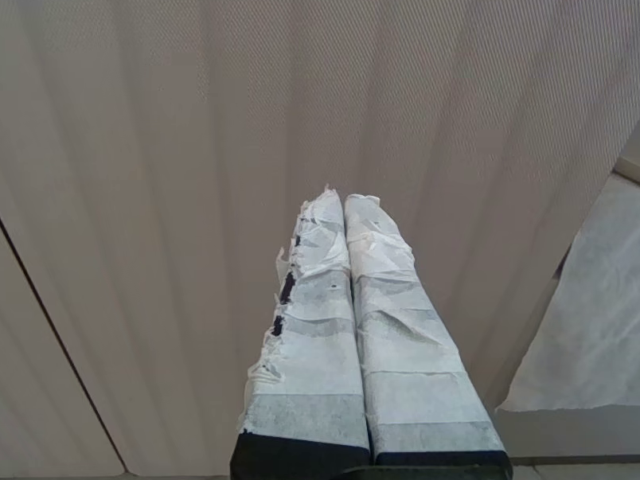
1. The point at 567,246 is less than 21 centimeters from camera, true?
no
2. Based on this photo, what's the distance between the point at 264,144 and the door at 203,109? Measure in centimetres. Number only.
4.2
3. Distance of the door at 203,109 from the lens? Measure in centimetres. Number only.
29.6
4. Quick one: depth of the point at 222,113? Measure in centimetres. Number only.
29.9
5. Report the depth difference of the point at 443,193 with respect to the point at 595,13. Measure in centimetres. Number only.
7.9
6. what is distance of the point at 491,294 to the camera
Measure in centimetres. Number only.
43.5
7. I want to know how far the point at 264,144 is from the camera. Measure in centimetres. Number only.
31.6
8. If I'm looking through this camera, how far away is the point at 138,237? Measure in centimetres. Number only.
36.1
